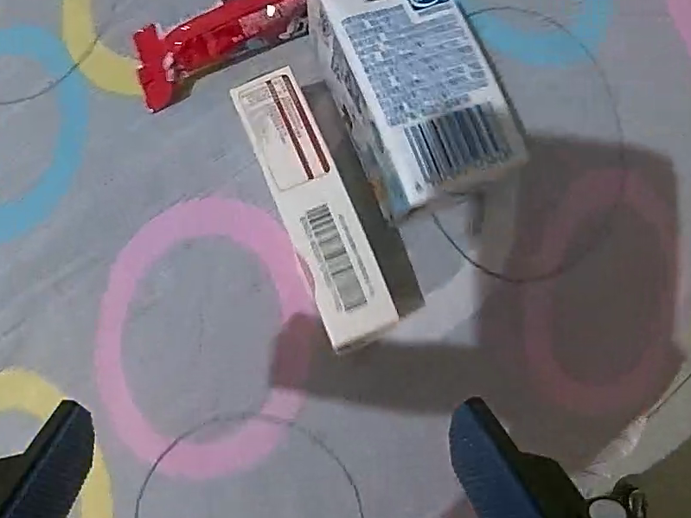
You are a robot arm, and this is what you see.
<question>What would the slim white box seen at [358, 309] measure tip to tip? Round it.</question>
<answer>10 cm</answer>
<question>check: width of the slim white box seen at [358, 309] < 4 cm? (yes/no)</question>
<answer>yes</answer>
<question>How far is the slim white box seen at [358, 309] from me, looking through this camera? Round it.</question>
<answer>17 cm</answer>
